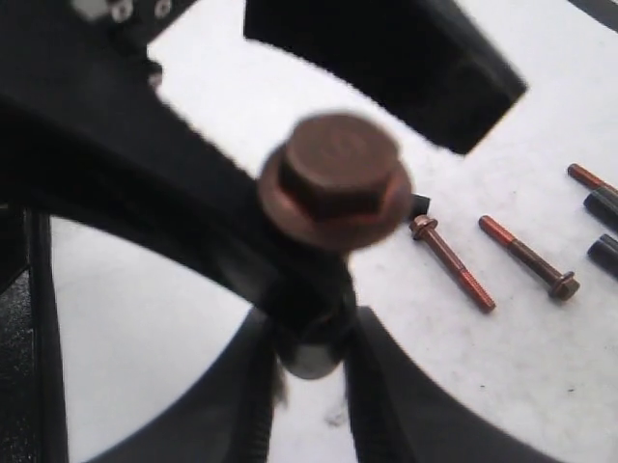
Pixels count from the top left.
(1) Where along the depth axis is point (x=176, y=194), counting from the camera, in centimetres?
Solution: 6.6 centimetres
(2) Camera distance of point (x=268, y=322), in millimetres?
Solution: 105 millimetres
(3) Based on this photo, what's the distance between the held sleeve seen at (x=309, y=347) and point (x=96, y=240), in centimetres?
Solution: 26.7 centimetres
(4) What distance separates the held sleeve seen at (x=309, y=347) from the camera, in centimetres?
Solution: 9.3 centimetres
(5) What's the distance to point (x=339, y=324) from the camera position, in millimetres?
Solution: 91 millimetres
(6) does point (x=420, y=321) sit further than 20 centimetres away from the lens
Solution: Yes
